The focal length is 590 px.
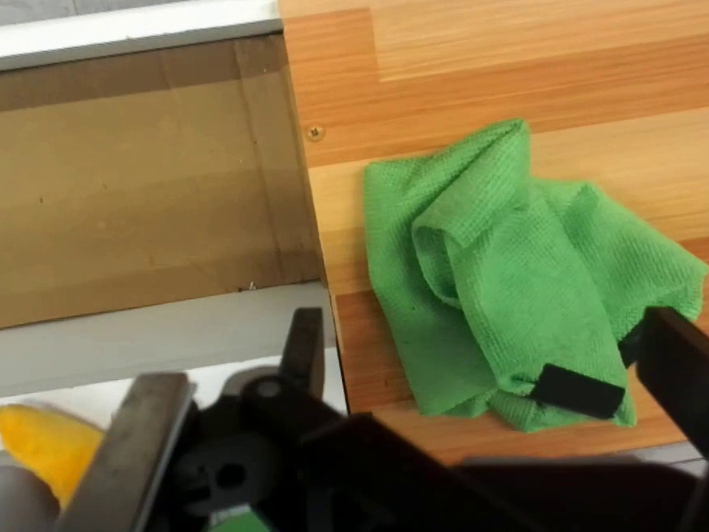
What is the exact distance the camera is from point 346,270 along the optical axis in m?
0.26

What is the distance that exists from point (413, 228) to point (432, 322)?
39 millimetres

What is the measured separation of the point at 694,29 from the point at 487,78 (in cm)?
8.5

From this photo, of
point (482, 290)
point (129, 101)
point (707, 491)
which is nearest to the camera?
point (707, 491)

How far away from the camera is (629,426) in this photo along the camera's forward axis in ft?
0.89

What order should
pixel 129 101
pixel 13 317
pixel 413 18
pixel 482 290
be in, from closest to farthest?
1. pixel 482 290
2. pixel 413 18
3. pixel 129 101
4. pixel 13 317

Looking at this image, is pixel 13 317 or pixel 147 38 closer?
pixel 147 38

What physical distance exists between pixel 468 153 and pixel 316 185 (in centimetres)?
6.5

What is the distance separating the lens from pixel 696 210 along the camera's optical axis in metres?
0.25

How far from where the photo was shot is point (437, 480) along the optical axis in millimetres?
84

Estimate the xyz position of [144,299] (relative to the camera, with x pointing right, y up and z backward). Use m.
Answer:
(-0.135, -0.022, -0.386)

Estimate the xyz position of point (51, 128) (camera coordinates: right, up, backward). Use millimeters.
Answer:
(-174, 79, -348)

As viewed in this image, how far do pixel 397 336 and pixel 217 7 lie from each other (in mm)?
156

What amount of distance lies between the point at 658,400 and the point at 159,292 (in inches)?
12.28

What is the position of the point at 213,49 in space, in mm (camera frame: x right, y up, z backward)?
(-77, 119, -327)

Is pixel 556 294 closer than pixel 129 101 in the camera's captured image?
Yes

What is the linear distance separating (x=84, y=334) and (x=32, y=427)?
0.07 meters

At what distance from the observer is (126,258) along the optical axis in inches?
14.80

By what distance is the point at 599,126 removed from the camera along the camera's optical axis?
238 millimetres

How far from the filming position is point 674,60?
231 millimetres

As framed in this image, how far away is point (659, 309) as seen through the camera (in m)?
0.15

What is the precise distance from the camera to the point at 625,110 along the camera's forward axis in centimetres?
23.8

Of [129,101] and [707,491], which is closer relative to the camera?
[707,491]
